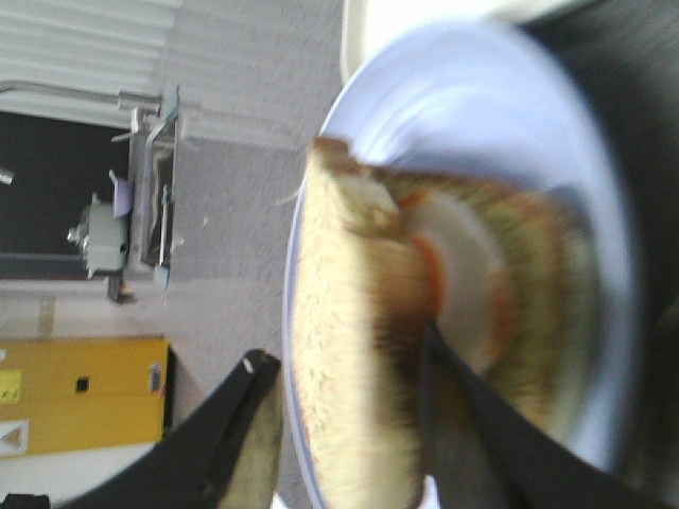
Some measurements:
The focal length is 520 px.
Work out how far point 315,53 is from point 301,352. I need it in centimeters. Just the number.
23.6
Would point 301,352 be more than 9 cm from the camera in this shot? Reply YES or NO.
YES
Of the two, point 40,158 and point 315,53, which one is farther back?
point 40,158
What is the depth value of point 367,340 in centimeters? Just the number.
14.7
